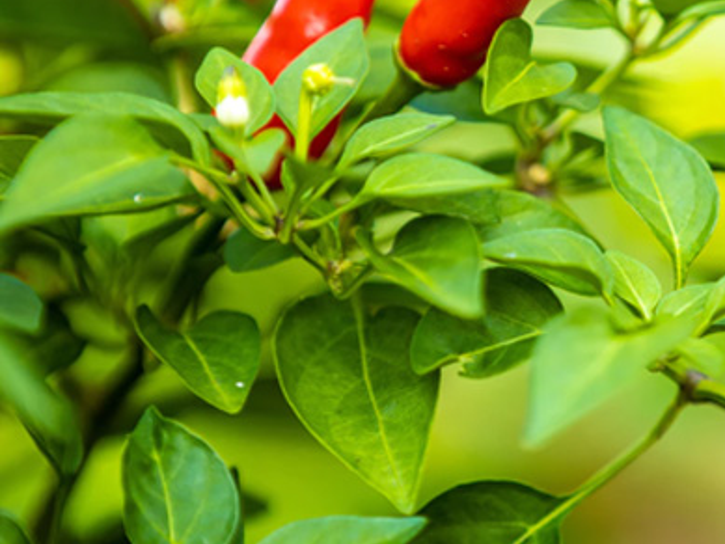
Roughly how far is the pointed green leaf at 358,390 from the curved red chili pepper at 319,6 in the actual scene?
6.6 centimetres or so.

